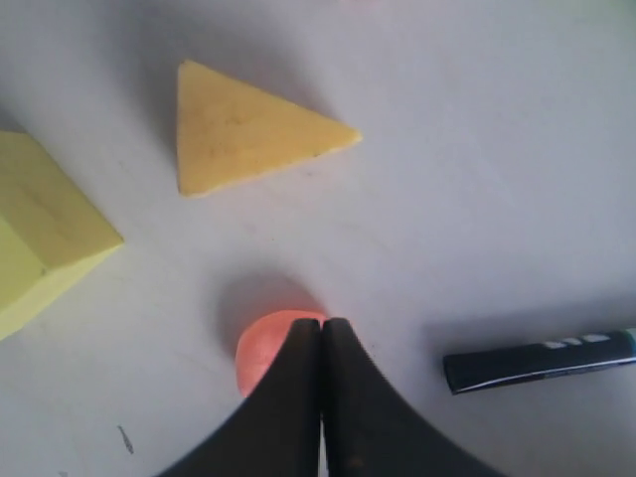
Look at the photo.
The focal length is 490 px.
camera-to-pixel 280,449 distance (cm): 6.6
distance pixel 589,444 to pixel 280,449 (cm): 21.3
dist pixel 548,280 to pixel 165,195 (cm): 17.1
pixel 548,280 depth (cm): 21.6
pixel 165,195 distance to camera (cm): 21.2
